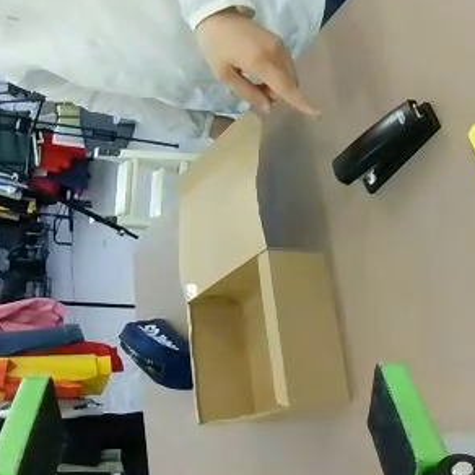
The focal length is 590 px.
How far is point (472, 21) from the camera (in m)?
0.508
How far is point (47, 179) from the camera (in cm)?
449.5
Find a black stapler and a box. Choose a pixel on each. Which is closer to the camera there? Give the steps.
Black stapler: at (384, 148), depth: about 56.8 cm
Box: at (228, 275), depth: about 76.5 cm
Compare the depths: 56.8 < 76.5
Closer: black stapler
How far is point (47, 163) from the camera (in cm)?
448.2
